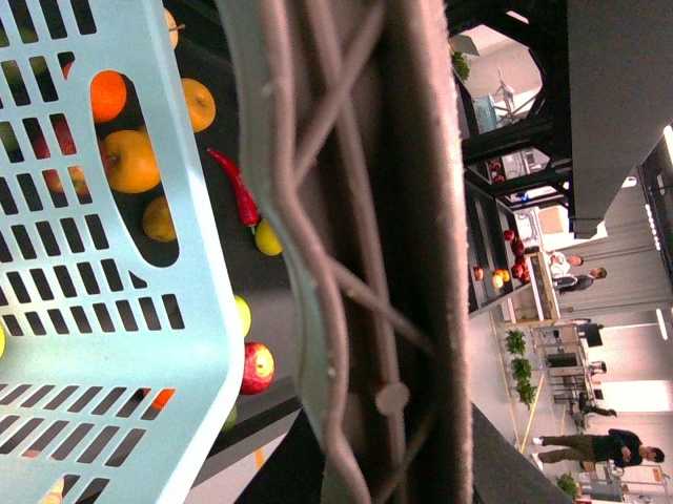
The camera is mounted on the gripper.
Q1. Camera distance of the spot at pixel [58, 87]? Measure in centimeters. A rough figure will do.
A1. 21 cm.

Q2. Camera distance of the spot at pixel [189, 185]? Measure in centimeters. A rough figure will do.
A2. 21 cm.

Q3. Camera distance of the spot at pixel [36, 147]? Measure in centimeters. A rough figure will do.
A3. 23 cm.

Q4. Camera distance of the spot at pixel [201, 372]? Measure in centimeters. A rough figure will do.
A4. 24 cm.

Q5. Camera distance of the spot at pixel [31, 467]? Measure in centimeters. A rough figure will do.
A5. 21 cm.

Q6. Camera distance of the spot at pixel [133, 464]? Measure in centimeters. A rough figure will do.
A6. 20 cm.

